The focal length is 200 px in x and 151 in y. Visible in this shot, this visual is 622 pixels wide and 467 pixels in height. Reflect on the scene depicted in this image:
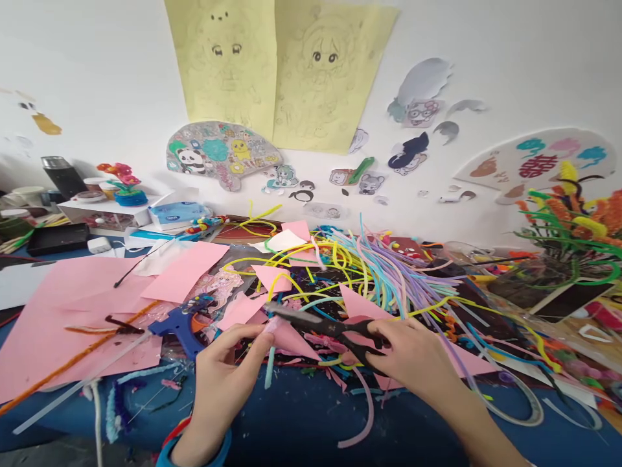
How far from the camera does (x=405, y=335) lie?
247 millimetres

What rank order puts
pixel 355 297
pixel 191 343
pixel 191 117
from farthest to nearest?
pixel 191 117, pixel 355 297, pixel 191 343

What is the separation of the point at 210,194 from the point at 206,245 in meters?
0.252

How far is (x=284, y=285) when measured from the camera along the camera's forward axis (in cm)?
40.7

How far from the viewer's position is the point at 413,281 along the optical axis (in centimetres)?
46.4

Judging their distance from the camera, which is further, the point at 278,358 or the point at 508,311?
the point at 508,311

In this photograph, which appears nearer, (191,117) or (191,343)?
(191,343)

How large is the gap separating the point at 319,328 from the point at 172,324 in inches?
9.26

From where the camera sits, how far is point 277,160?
0.541 meters

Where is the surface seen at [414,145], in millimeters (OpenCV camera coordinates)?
(241, -277, 532)

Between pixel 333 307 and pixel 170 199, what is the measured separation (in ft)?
1.822

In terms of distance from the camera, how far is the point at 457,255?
75.1cm

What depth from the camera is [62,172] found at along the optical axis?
1.726 feet

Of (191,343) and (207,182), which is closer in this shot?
(191,343)

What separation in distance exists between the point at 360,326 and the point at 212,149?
611mm

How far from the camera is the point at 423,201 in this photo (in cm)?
64.5

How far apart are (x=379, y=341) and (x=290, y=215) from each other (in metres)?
0.504

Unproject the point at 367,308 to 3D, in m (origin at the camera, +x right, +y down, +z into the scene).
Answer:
(0.104, 0.190, 0.398)

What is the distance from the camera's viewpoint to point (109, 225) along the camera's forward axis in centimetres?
57.0

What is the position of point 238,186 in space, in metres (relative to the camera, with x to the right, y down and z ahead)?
(-0.220, -0.185, 0.598)

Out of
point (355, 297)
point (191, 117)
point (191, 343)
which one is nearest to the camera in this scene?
point (191, 343)

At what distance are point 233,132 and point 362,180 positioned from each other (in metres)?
0.367

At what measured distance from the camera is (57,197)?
1.932ft
